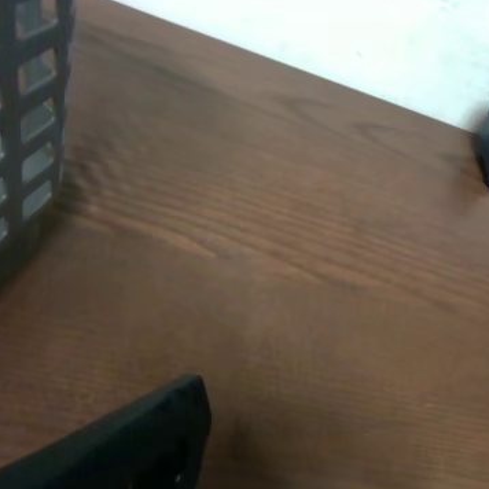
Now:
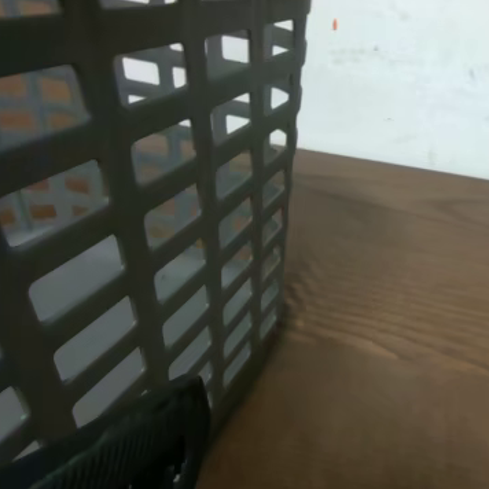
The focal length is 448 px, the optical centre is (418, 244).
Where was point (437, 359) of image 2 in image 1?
[261, 260]
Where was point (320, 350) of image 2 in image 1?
[118, 242]
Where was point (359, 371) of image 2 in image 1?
[166, 267]
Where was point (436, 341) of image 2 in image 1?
[261, 242]
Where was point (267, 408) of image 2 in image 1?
[36, 302]
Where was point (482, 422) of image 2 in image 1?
[301, 324]
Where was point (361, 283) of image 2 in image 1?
[181, 173]
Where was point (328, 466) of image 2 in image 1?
[116, 365]
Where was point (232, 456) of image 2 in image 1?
out of view
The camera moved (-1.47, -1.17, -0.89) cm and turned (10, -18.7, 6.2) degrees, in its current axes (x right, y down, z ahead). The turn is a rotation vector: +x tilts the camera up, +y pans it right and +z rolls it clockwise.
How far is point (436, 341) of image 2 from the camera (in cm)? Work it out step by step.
In image 1: (261, 242)
Lens distortion: small
Corrected for the turn = (261, 242) rotated by (-10, 18.7, -6.2) degrees = (417, 328)
Shift in x = 417 - 436 = -19 px
Pixels from centre = 417 - 418 = -1 px
Depth = (focal length * move right - pixels from centre * move ahead) / shift = (448 * (-1.47) - (-1) * (-0.89)) / (-19) = (-658.56 - 0.89) / (-19) = -659.45 / (-19) = 34.7 cm
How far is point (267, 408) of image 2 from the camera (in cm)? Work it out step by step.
In image 1: (36, 302)
Lens distortion: too large to triangulate
Depth ~ 27.7 cm
